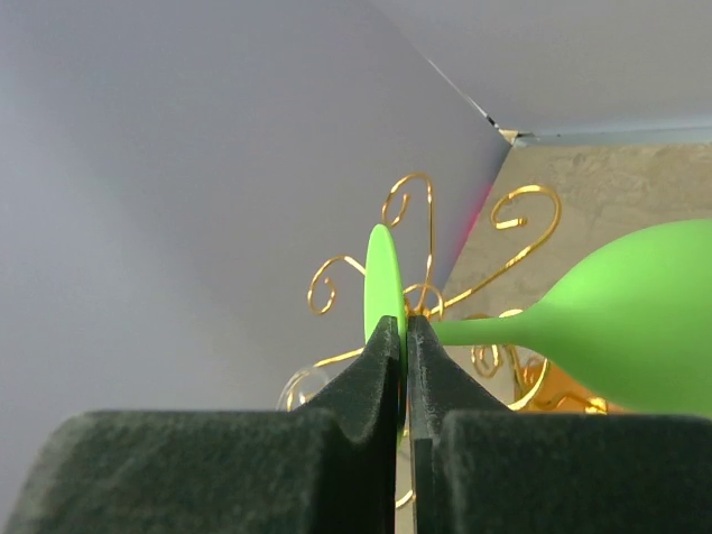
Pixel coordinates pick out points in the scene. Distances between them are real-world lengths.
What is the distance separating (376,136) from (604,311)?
0.65 m

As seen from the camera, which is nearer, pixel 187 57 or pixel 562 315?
pixel 562 315

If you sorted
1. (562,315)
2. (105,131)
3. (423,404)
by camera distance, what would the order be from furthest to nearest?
(105,131)
(562,315)
(423,404)

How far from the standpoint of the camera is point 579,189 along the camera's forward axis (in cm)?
68.3

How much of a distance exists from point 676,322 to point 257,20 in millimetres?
649

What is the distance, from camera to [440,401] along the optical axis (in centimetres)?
8.1

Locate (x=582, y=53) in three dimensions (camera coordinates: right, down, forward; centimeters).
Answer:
(28.6, -27.0, 58.9)

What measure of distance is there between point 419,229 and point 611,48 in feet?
1.25

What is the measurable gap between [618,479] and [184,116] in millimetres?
662

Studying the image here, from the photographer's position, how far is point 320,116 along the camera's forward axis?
0.70 metres

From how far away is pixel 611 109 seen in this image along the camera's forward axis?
2.140 ft

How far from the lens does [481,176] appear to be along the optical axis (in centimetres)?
86.0

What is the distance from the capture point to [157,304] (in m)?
0.64

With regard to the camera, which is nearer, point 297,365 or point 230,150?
point 230,150

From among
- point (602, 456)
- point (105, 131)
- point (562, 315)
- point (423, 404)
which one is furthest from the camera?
point (105, 131)

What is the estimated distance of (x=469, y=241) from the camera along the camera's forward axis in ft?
2.68

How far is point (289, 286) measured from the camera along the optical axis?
0.72 m

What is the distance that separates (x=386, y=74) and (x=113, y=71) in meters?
0.36

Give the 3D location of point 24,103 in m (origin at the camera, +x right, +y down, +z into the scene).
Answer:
(-0.346, -0.171, 0.550)

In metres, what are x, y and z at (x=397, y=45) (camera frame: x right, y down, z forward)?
(0.064, -0.337, 0.742)

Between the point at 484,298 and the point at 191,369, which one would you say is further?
the point at 484,298

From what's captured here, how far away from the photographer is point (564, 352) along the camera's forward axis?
0.474 feet

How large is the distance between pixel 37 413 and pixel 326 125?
50.7 cm
